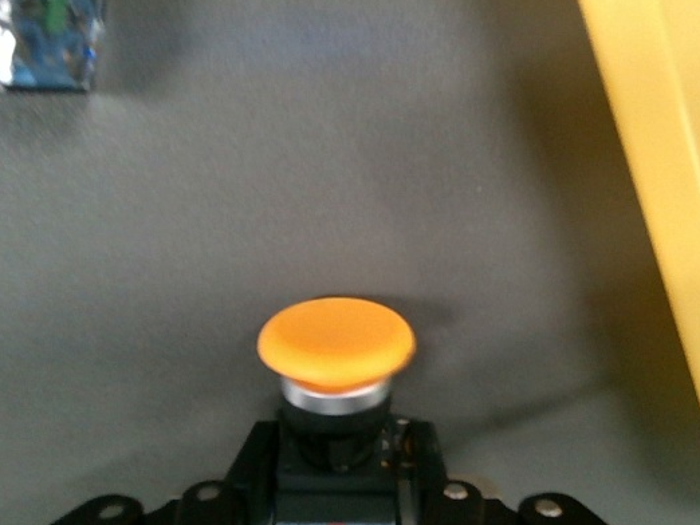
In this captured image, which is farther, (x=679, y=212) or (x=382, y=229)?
(x=382, y=229)

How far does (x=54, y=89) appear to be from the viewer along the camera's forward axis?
120 mm

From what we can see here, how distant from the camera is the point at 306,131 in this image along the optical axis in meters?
0.138

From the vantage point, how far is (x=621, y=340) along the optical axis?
0.514 ft

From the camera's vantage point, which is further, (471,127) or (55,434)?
(55,434)

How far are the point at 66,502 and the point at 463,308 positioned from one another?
5.60 inches

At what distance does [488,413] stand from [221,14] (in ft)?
0.452

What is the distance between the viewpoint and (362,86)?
0.444 ft

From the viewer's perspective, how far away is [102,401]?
158mm

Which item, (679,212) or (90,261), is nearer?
(679,212)

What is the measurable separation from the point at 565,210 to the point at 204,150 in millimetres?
101

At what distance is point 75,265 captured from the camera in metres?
0.146

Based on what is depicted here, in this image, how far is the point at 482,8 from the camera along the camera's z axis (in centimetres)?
13.0

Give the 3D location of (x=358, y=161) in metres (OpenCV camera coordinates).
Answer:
(0.002, -0.027, 0.141)

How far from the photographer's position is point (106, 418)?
16.0 cm

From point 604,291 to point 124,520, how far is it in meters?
0.138

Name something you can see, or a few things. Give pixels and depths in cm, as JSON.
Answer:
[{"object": "cap", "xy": [337, 339], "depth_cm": 13.2}, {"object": "tray wall", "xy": [699, 220], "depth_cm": 11.6}]

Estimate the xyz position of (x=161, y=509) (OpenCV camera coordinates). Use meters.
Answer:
(-0.043, 0.057, 0.119)
